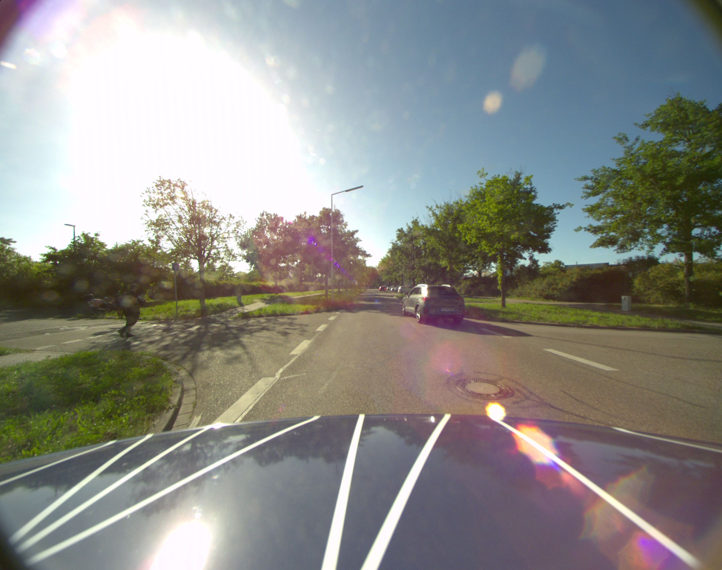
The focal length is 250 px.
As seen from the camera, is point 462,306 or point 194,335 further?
point 194,335

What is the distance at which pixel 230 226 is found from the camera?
2018cm

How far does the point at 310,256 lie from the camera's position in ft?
88.0

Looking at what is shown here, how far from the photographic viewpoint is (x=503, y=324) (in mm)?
10879

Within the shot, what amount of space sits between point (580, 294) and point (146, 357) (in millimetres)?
26168

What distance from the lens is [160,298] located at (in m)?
28.8

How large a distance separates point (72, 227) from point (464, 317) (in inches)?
1295

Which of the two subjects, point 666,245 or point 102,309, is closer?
point 666,245

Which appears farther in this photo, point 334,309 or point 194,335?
point 334,309

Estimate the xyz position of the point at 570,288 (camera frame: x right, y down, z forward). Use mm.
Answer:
(16288, 62, 19892)

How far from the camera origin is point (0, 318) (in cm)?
1509

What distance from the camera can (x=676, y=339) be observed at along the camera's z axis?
8193 mm

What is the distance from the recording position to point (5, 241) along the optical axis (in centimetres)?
2075

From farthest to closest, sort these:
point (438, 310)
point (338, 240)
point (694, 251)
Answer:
1. point (338, 240)
2. point (694, 251)
3. point (438, 310)

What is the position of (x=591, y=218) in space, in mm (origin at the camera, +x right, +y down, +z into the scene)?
(15491, -4696, 17149)

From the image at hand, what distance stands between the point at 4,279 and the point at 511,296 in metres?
50.3

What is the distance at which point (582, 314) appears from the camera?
479 inches

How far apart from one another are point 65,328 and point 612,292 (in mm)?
33508

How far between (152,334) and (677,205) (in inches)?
907

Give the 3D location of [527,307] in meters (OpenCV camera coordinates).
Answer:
(9.74, 1.19, 14.98)

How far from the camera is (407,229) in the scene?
141 feet

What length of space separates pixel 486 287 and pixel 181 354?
33169 mm

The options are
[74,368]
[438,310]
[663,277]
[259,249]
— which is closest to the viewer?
[74,368]
